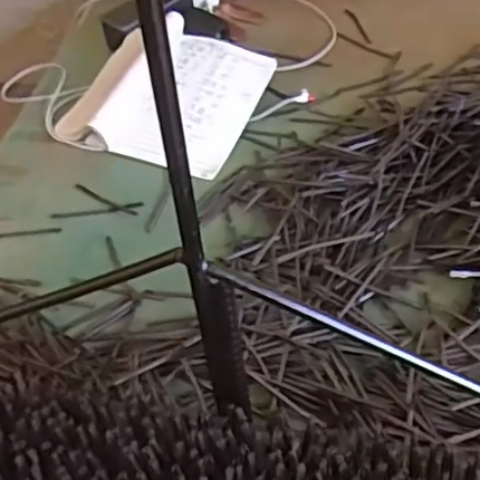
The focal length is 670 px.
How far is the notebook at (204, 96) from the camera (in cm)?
80.6
